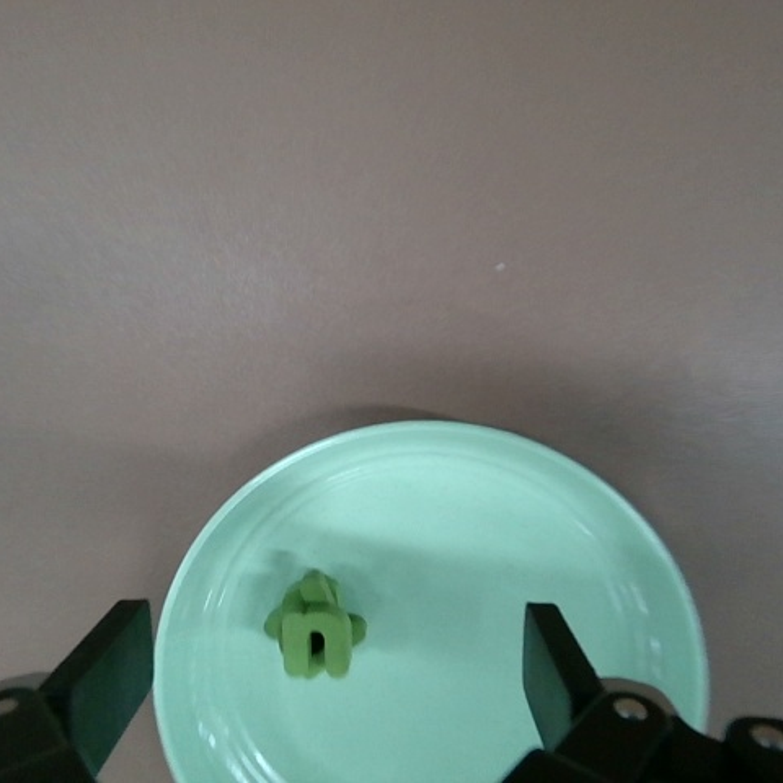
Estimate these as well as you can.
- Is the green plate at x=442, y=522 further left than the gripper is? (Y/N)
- N
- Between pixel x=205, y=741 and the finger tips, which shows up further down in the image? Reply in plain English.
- Pixel x=205, y=741 is further down in the image.
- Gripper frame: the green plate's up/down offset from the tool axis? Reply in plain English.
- To line the gripper up with the green plate in its own frame, it must move 0.7cm up.
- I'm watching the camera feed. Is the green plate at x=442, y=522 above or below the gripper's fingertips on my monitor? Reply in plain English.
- In the 2D image, the green plate at x=442, y=522 is above the gripper's fingertips.
